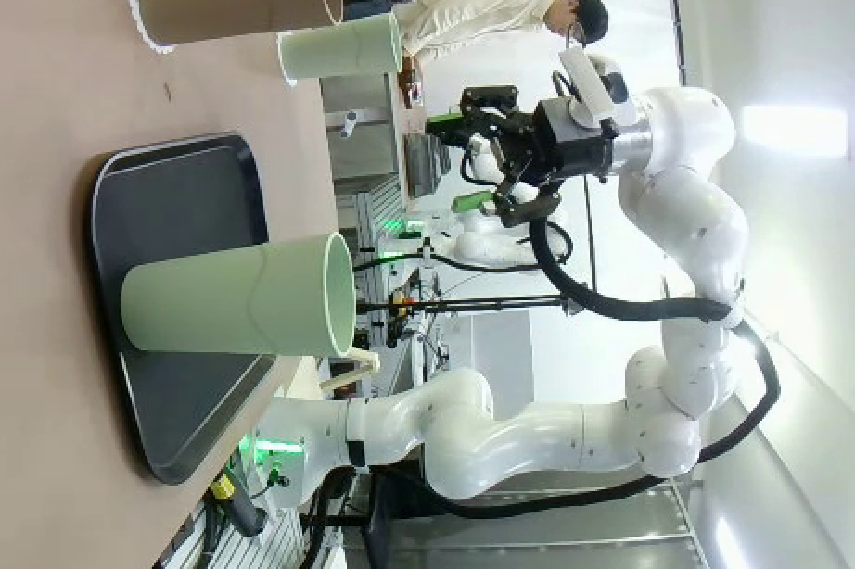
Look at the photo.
Query: The mint cup at <280, 299> width? Report lengths in cm. Tell me briefly.
Result: 7.0 cm, roughly.
Query: Which has the larger distance to the camera, the black tray or the mint cup at <280, 299>? Tell me briefly.
Result: The black tray is further.
Query: What's the biggest dimension of the mint cup at <280, 299>? Report lengths in cm. Tell me briefly.
Result: About 17.1 cm, I think.
Query: Measure the straight-line distance from the black tray at <186, 197> to the mint cup at <280, 299>. Report lengths in cm. Tell me briefly.
Result: Roughly 23.1 cm.
